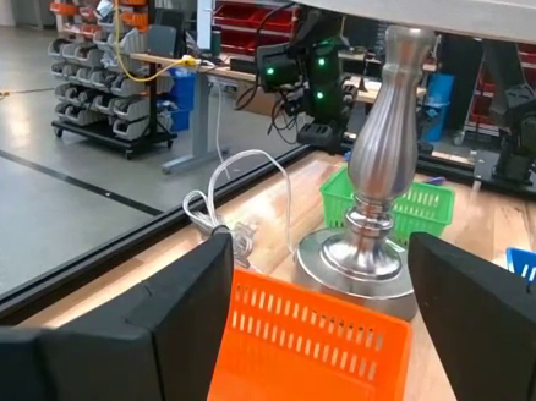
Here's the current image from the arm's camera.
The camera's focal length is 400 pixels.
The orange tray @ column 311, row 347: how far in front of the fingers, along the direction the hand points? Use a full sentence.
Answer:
Along where the gripper points, the separation between its tips and the orange tray @ column 311, row 347 is 0.141m.
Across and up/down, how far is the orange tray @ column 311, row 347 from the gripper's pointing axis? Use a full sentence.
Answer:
The sideways and vertical offset from the gripper's axis to the orange tray @ column 311, row 347 is 0.007m right and 0.161m down.
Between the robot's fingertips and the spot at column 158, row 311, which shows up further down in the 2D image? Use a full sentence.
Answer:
In the 2D image, the spot at column 158, row 311 appears further down.
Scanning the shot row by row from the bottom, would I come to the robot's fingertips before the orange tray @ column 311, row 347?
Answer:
No.
